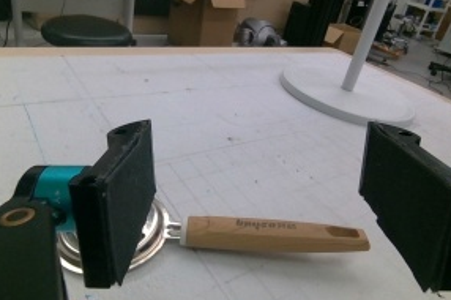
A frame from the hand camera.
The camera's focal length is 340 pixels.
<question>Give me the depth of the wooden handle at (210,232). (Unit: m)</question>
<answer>0.217 m</answer>
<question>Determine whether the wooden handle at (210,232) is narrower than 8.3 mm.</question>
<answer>No</answer>
